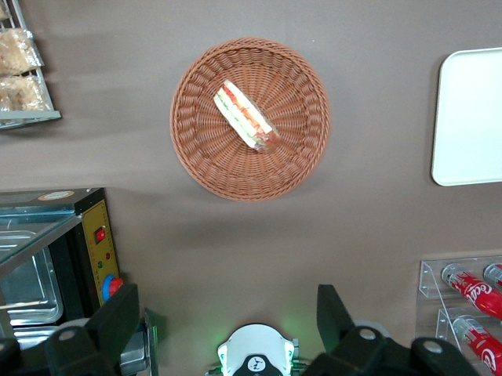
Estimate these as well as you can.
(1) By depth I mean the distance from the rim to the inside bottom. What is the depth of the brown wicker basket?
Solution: 5 cm.
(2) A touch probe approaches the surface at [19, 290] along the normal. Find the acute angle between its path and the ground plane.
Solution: 84°.
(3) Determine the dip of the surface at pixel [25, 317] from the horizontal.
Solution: 23°.
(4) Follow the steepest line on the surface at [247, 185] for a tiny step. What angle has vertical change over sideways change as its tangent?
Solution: 47°.
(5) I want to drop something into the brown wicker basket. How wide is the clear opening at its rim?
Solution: 27 cm.
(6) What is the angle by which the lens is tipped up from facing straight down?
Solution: 15°.
